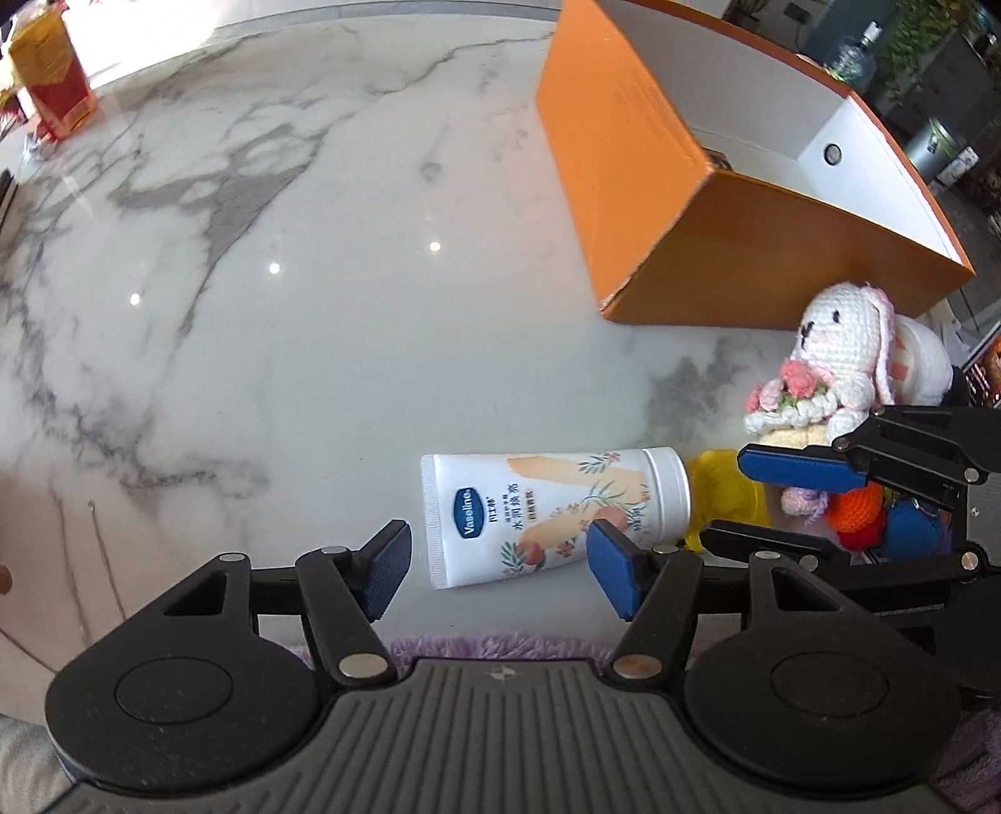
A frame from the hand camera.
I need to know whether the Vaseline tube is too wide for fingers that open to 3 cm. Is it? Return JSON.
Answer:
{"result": true}
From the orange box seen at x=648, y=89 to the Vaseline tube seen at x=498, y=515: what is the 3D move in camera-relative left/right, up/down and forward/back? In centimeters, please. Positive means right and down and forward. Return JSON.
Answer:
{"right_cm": -6.5, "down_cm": 17.9, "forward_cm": 1.5}
